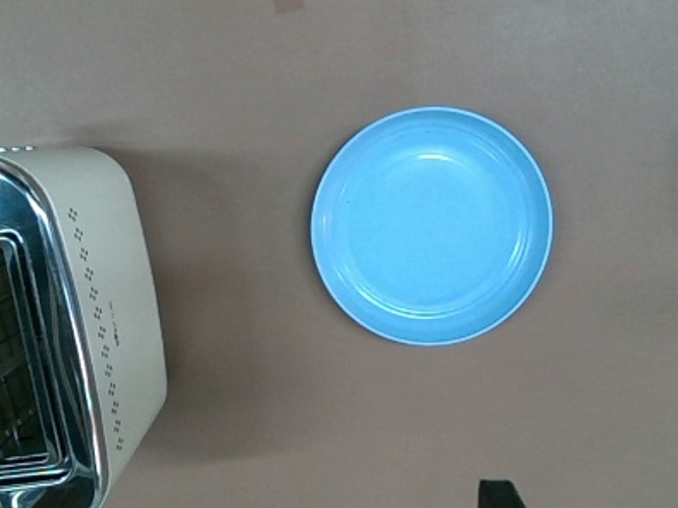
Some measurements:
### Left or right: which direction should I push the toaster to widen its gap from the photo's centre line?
left

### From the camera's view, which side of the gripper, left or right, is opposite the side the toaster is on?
right

